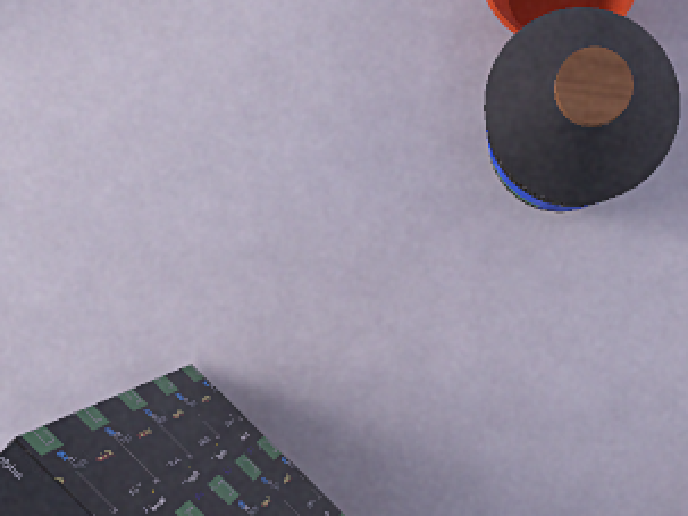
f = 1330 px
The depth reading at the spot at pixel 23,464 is fifty-four centimetres.
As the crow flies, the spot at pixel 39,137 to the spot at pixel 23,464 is thirty-six centimetres.
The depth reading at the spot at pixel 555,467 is eighty-two centimetres.
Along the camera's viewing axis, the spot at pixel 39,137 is eighty-six centimetres out.
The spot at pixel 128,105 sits eighty-five centimetres from the camera.
